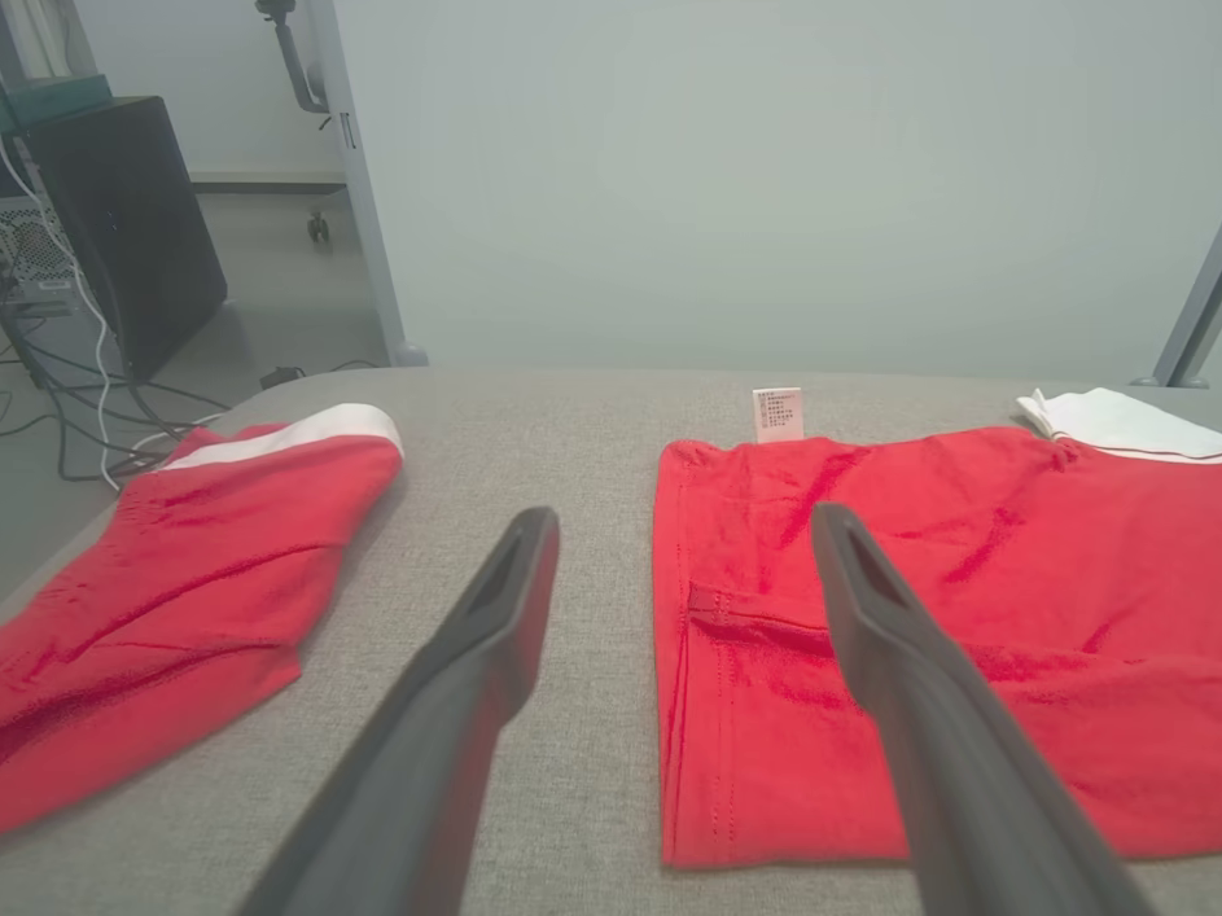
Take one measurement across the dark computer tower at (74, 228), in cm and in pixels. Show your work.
Real size: about 42.8 cm
Edges: (38, 123), (123, 369)
Apparent size = sqrt((123 - 38)^2 + (369 - 123)^2) = 260 px
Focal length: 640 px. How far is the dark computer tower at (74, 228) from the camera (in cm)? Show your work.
Depth = focal length * real size / apparent size = 640 * 42.8 / 260 = 105.4 cm
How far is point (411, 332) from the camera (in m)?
0.816
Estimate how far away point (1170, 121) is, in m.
0.644
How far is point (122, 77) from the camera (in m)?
2.376
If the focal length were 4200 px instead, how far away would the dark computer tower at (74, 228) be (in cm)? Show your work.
Depth = focal length * real size / apparent size = 4200 * 42.8 / 260 = 691.4 cm
